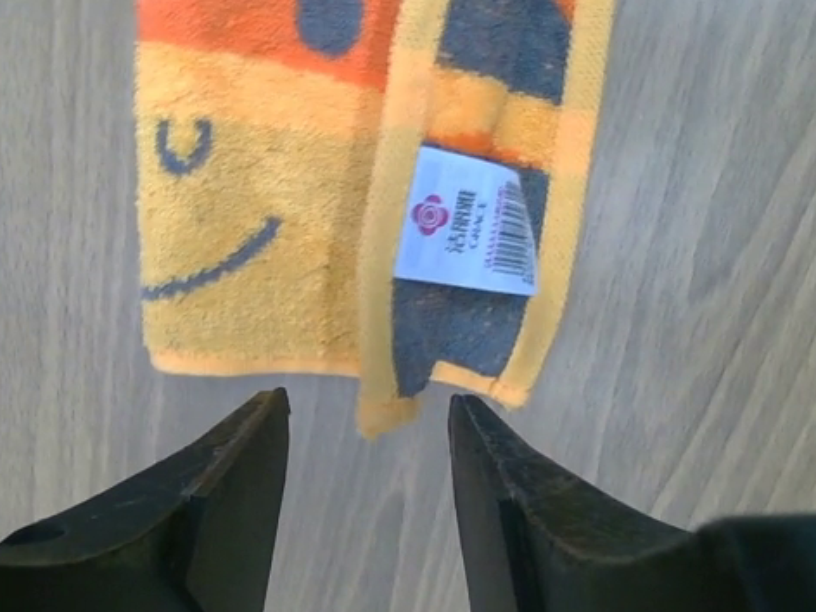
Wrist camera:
the white label at x=467, y=235 - width: 0.035 m
